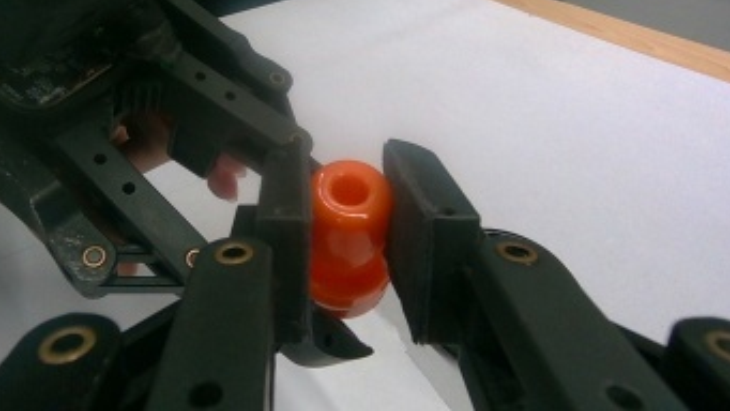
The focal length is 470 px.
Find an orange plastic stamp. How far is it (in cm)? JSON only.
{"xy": [352, 191], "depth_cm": 9.6}
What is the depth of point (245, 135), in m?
0.135
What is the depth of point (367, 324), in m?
0.207
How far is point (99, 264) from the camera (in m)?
0.100
